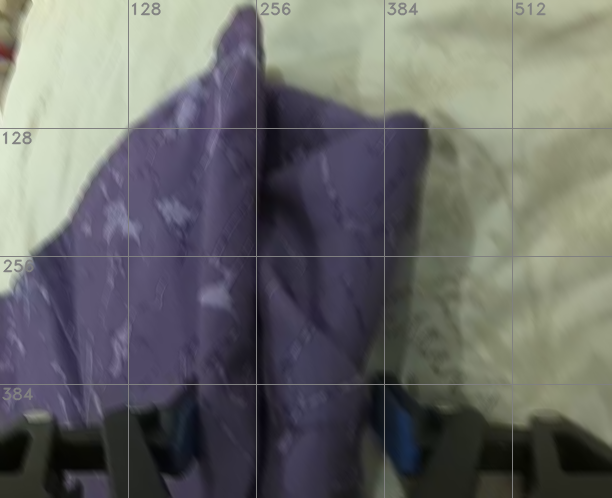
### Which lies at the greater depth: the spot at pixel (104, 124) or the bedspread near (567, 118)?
The spot at pixel (104, 124)

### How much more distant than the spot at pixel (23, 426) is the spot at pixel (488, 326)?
39 millimeters

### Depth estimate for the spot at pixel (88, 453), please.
85 millimeters

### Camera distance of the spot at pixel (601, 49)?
100 millimeters

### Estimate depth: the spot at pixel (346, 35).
176 millimeters

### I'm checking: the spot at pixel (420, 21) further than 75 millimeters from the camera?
Yes

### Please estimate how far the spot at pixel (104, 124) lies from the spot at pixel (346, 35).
262 millimeters

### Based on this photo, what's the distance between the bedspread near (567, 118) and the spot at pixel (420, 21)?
67 millimeters

